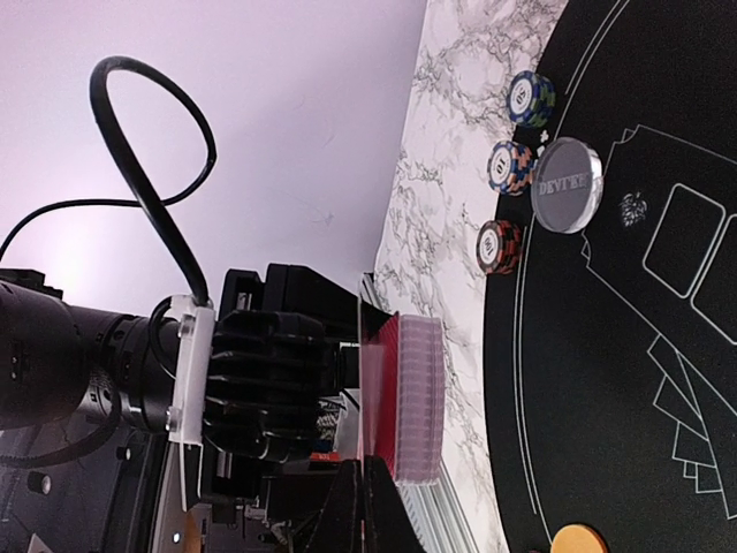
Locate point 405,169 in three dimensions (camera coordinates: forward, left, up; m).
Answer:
(0.551, -0.067, 0.147)

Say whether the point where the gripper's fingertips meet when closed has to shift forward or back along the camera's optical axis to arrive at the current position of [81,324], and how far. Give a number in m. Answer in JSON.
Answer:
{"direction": "forward", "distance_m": 0.048}

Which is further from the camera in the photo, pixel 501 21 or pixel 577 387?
pixel 501 21

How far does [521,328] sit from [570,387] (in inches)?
2.55

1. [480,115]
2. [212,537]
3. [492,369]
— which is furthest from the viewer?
[212,537]

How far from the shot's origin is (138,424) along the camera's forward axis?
157 mm

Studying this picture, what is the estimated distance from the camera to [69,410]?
0.127 metres

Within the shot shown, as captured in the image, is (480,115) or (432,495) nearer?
(480,115)

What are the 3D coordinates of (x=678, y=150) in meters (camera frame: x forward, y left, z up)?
(0.140, -0.152, 0.058)

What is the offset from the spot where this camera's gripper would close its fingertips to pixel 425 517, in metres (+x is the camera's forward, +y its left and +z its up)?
(0.282, -0.072, -0.216)

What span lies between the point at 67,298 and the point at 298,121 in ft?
2.086

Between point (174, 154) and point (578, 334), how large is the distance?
2.075 ft

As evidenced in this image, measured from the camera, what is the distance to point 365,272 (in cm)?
76.2

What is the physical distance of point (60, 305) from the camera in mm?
132

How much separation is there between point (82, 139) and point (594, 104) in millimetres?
732

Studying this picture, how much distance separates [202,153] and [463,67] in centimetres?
43.5

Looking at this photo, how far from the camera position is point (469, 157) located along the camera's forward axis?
0.367 m

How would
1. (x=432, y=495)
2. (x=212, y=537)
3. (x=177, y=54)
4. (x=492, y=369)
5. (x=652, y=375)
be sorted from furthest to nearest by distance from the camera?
(x=212, y=537)
(x=177, y=54)
(x=432, y=495)
(x=492, y=369)
(x=652, y=375)

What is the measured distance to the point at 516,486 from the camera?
0.792 ft

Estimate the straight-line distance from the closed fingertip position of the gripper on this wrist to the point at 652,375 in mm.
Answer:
152

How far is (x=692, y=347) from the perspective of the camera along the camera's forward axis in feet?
0.428

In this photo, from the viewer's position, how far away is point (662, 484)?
0.425ft

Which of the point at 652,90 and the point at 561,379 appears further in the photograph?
the point at 561,379

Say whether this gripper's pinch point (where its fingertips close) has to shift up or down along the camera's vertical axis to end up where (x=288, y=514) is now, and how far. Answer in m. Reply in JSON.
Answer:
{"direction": "down", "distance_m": 0.041}

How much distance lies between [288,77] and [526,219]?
45.6cm

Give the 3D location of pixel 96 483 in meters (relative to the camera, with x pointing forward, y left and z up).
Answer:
(3.397, 2.999, -2.391)

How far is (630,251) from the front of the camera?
0.173 metres
